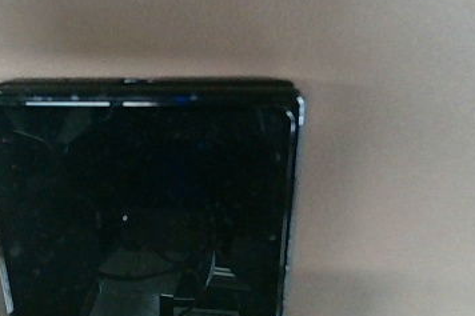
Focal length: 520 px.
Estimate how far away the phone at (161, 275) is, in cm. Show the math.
Real size ≈ 7.1 cm
Opposite edges: (2, 275), (287, 275)
Apparent size = 287 - 2 = 285 px
Distance from the camera = focal length × real size / apparent size = 520 × 7.1 / 285 = 13.0 cm
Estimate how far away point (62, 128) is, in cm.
11.4
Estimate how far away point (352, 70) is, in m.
0.116
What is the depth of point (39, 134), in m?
0.115
